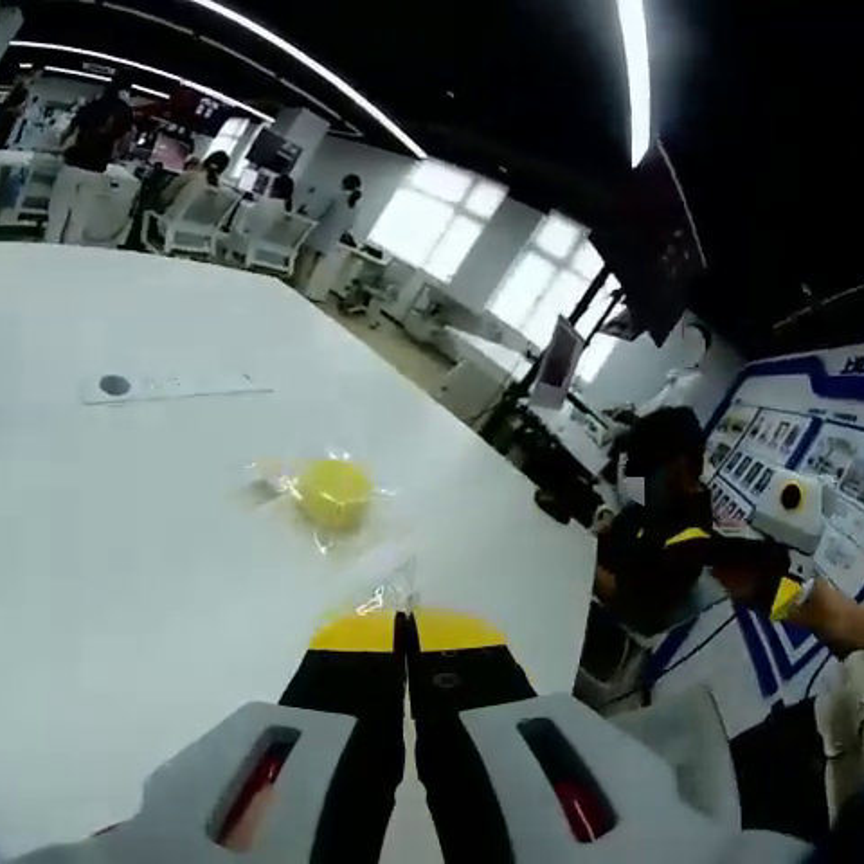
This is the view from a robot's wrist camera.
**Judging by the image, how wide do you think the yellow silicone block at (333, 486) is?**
7 cm

